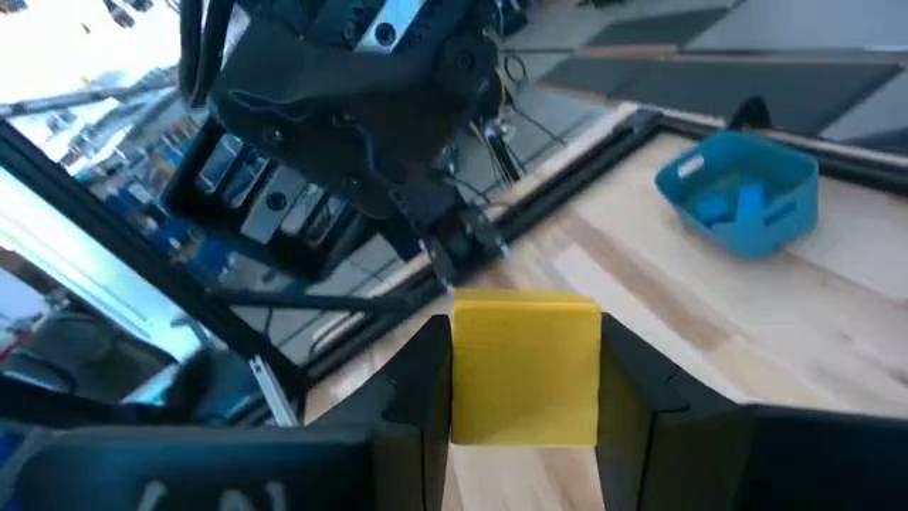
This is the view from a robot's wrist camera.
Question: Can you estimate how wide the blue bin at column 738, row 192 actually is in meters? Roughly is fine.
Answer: 0.17 meters.

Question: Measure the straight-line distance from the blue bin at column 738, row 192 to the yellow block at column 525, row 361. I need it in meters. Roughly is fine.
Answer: 0.53 meters.

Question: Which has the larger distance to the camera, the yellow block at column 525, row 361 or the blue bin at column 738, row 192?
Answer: The blue bin.

